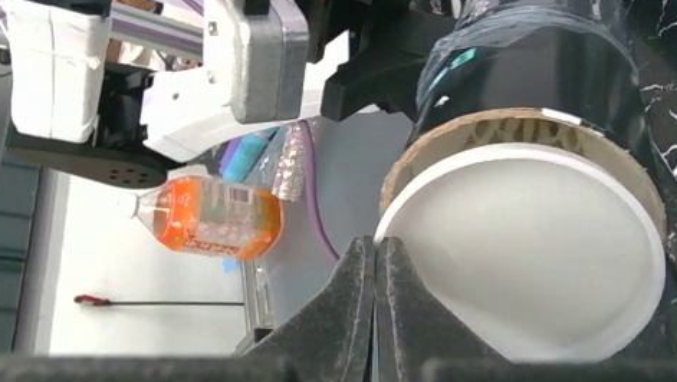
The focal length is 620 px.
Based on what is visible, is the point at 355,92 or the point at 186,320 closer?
the point at 355,92

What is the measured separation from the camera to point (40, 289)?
2282 mm

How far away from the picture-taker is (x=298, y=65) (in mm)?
217

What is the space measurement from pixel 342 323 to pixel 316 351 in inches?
0.42

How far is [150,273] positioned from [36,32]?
7.387ft

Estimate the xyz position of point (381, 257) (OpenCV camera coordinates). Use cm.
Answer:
(0.9, 1.3, 12.6)

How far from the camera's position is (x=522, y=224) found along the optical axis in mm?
130

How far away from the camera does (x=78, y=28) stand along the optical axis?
0.360m

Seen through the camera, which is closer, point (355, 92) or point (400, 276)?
point (400, 276)

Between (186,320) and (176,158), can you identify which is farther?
(186,320)

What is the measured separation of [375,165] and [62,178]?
7.122ft

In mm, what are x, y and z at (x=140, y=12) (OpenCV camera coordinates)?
(-221, -201, 704)

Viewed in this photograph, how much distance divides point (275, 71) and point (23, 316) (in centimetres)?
232.0

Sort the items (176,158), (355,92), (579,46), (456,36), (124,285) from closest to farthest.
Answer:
(579,46) < (456,36) < (355,92) < (176,158) < (124,285)

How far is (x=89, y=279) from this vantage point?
2.384 meters

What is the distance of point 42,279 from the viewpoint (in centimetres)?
230.3

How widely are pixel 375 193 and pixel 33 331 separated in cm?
195.8

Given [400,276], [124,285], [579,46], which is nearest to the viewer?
[400,276]

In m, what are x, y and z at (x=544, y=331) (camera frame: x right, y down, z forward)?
(0.046, 0.032, 0.138)

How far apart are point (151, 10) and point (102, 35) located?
1.238 feet

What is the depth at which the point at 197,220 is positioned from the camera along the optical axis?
78.0 cm

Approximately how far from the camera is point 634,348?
1.189ft

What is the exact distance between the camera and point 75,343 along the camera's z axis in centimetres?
224.4
